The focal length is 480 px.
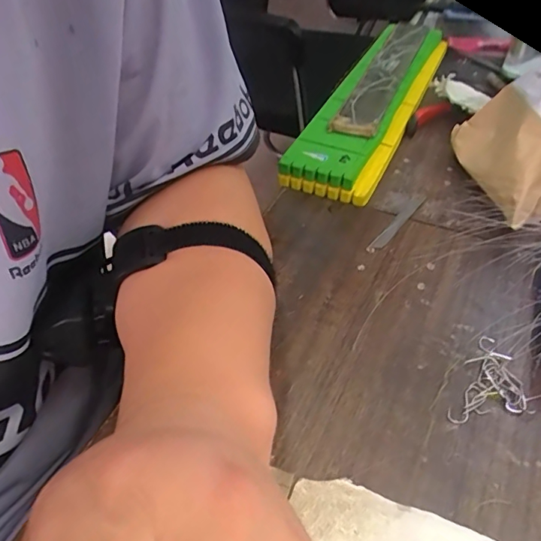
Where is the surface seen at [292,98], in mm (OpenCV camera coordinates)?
(41, -322, 895)

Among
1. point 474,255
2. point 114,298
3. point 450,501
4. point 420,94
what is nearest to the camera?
point 450,501

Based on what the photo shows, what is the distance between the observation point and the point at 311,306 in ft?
1.060

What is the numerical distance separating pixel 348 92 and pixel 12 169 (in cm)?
35.4

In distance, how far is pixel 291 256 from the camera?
13.95 inches

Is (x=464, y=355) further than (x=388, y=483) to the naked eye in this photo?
Yes

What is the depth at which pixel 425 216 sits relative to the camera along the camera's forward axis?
0.391 meters

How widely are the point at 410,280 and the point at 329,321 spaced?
0.068m

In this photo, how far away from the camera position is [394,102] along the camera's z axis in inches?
18.75

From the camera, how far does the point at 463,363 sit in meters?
0.291

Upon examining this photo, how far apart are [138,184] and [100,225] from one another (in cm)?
3.5

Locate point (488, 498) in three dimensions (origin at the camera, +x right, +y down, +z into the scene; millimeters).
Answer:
(107, 112, 236)

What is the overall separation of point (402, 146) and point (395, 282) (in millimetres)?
198

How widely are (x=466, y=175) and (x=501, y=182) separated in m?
0.048

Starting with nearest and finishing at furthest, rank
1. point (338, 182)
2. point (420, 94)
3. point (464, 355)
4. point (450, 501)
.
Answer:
point (450, 501), point (464, 355), point (338, 182), point (420, 94)

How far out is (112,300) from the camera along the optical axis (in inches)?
10.40

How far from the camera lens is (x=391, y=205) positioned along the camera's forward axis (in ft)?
1.317

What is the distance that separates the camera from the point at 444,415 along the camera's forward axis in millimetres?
266

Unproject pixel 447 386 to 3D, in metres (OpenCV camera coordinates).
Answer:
(0.102, 0.067, 0.277)

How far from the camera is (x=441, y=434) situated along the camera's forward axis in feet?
0.860

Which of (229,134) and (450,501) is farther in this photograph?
(229,134)

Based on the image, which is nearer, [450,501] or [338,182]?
[450,501]

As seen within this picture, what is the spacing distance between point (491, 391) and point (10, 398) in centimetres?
26.4
